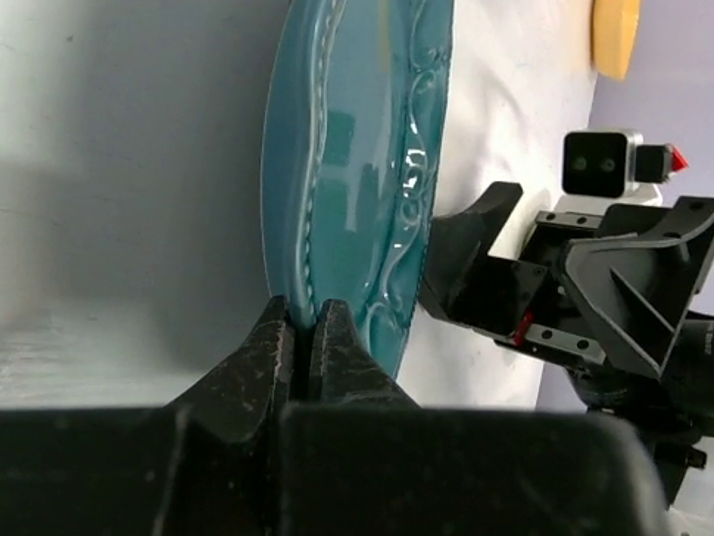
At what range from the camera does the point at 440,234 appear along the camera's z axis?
317 millimetres

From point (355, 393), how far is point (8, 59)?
0.101 metres

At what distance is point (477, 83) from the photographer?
37.0 centimetres

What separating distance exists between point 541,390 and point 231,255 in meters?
0.741

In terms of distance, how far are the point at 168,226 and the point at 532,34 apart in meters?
0.398

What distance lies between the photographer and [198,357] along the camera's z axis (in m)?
0.188

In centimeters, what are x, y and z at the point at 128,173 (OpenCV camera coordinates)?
(-6.0, -2.5, 15.0)

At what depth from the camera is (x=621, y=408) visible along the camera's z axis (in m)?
0.346

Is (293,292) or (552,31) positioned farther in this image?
(552,31)

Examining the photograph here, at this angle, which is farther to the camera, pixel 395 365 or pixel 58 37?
pixel 395 365

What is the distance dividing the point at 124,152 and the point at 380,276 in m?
0.129

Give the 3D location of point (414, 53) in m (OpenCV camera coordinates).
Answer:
(0.024, -0.091, 0.243)

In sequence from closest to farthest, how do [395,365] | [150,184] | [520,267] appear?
1. [150,184]
2. [395,365]
3. [520,267]

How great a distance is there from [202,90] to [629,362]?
0.211 metres

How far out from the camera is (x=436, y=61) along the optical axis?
0.255m

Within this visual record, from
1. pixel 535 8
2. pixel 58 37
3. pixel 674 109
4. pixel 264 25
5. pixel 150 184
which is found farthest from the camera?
pixel 674 109

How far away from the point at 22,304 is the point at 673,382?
31.8 centimetres

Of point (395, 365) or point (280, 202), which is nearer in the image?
point (280, 202)

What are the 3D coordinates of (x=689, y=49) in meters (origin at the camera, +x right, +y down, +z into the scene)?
(0.449, -0.296, 0.780)

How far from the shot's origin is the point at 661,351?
262 mm

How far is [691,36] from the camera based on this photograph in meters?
0.779

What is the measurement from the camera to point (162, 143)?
0.516 ft

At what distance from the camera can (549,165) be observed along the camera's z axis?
0.597 metres
